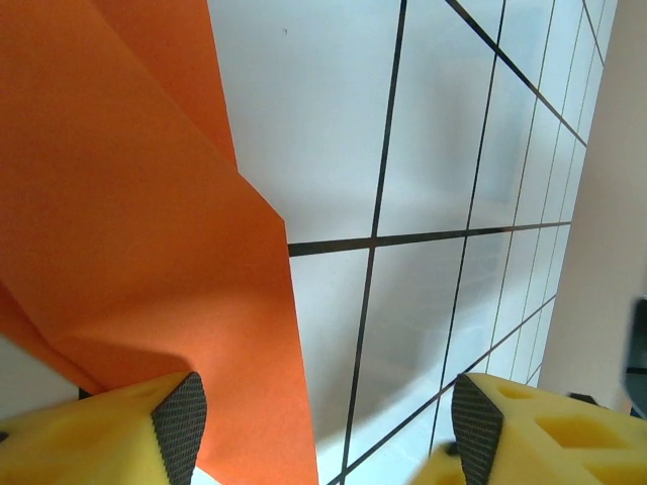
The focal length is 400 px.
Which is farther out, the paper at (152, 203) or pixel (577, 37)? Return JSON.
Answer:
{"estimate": "pixel (577, 37)"}
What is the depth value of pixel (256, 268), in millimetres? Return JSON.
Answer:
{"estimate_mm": 97}
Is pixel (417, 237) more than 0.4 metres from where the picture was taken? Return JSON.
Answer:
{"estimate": false}
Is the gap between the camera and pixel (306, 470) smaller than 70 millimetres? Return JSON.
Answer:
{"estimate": false}
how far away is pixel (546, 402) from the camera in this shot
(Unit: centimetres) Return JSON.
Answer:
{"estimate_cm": 7.4}
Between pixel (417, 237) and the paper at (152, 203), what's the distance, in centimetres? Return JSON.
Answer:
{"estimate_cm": 12.8}
